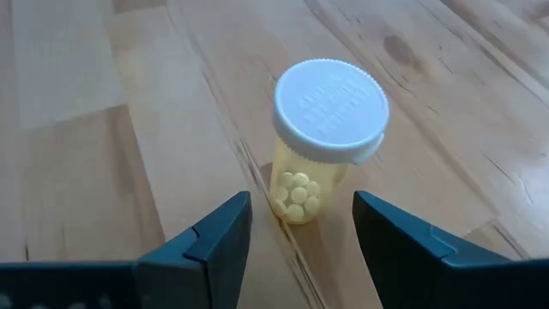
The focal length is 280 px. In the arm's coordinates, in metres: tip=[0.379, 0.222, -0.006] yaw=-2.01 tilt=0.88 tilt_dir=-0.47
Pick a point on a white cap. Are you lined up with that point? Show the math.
White cap: at (330, 117)
Where the gripper would land if lowered straight down: (306, 201)
Gap right in the picture ≈ -0.002 m
Gap up in the picture ≈ -0.002 m
Picture right, in the arm's axes = (cos(yaw), sin(yaw)) = (cos(-2.01), sin(-2.01)) = (-0.425, -0.905)
Picture up, in the arm's axes = (-sin(yaw), cos(yaw)) = (0.905, -0.425)
Move = gap right * picture right + gap up * picture up = -0.002 * (-0.425, -0.905) + (-0.002) * (0.905, -0.425) = (-0.001, 0.003) m
Goal = tip + move = (0.379, 0.222) + (-0.001, 0.003) = (0.378, 0.225) m
Length of the move = sqrt((-0.001)^2 + 0.003^2) = 0.003 m
Lined up (within 0.02 m)? 0.003 < 0.02, so yes
